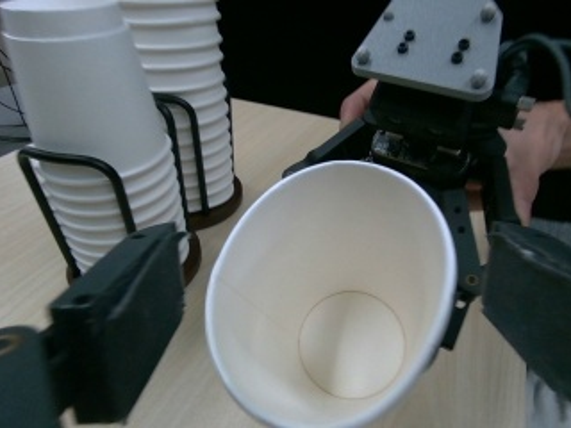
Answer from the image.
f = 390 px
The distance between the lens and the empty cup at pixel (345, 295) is 16 centimeters.
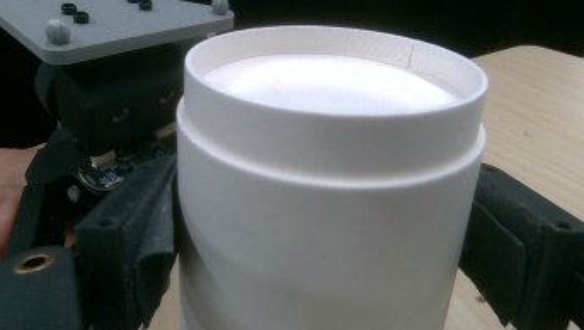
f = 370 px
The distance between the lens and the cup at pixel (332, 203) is 6 centimeters.
